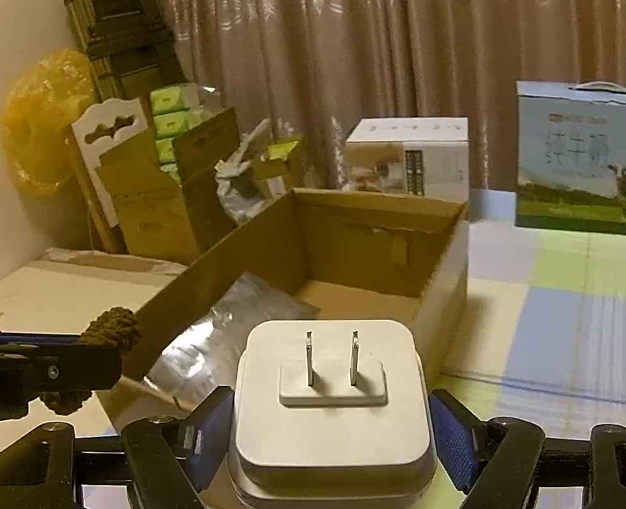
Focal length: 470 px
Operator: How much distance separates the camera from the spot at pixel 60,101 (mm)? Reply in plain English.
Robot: The image puts the spot at pixel 60,101 at a depth of 1341 millimeters.
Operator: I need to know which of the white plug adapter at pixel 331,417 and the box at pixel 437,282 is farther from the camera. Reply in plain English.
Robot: Of the white plug adapter at pixel 331,417 and the box at pixel 437,282, the camera is farther from the box.
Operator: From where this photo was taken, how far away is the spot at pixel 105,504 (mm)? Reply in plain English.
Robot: The depth of the spot at pixel 105,504 is 341 millimeters.
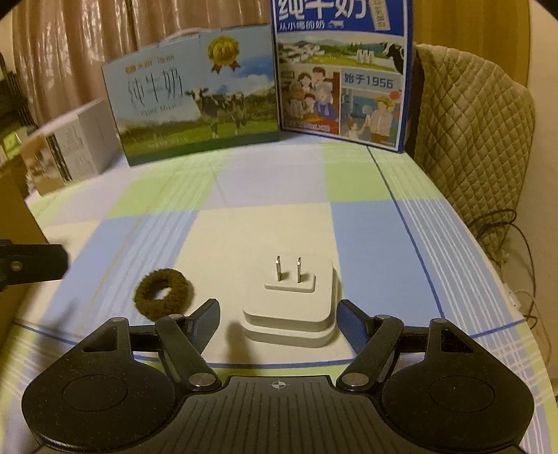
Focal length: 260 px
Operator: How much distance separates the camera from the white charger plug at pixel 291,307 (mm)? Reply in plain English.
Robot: The image puts the white charger plug at pixel 291,307 at a depth of 155 millimeters.
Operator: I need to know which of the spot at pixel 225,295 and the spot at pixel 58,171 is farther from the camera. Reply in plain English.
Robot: Of the spot at pixel 225,295 and the spot at pixel 58,171, the camera is farther from the spot at pixel 58,171.
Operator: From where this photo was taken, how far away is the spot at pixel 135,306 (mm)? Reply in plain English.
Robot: The depth of the spot at pixel 135,306 is 193 millimeters.
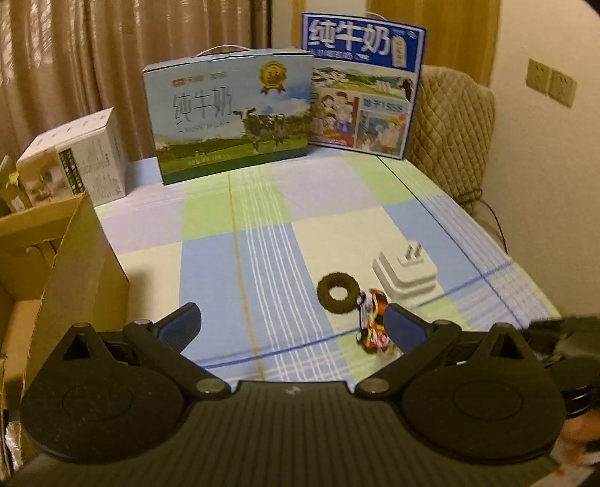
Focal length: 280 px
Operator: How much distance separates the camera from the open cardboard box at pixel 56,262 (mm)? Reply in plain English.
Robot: The image puts the open cardboard box at pixel 56,262 at a depth of 138 millimeters.
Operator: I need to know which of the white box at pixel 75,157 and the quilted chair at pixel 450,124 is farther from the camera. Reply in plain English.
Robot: Of the white box at pixel 75,157 and the quilted chair at pixel 450,124, the camera is farther from the quilted chair.
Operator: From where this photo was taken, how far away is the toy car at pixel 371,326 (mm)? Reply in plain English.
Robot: The depth of the toy car at pixel 371,326 is 240 millimeters.
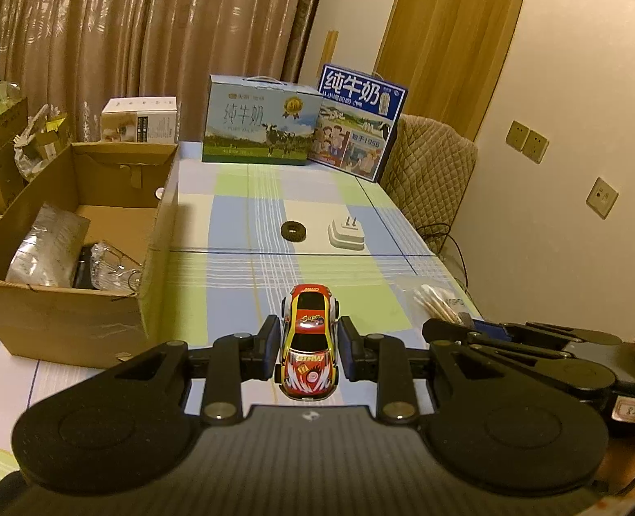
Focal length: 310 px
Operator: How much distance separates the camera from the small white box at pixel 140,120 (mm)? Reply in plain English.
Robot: The image puts the small white box at pixel 140,120 at a depth of 543 millimeters.
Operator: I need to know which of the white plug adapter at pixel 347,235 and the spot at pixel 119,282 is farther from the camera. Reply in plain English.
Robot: Of the white plug adapter at pixel 347,235 and the spot at pixel 119,282, the camera is farther from the white plug adapter at pixel 347,235.
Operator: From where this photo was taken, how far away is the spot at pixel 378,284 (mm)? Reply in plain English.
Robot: The depth of the spot at pixel 378,284 is 510 millimeters.
